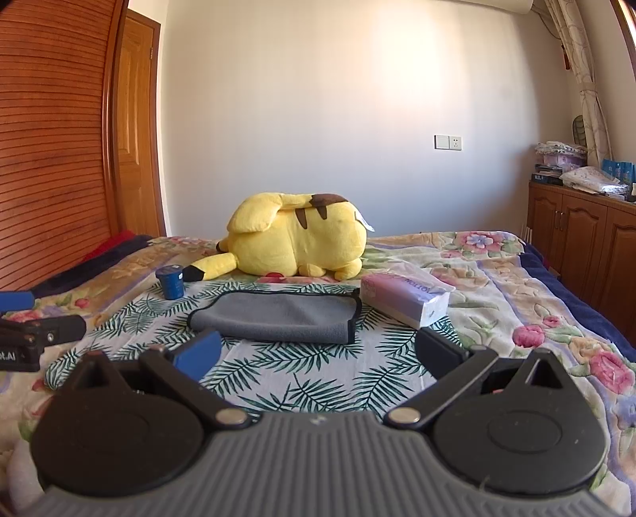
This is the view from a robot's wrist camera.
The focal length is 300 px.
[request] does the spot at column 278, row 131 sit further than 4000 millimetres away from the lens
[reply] no
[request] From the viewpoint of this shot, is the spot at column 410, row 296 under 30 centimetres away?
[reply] no
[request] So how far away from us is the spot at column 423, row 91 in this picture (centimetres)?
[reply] roughly 140.7 centimetres
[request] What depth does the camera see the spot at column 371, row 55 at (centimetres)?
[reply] roughly 138.1 centimetres
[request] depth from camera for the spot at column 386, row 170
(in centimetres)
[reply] roughly 158.6 centimetres
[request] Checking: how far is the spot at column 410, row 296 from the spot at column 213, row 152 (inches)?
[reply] roughly 65.4 inches
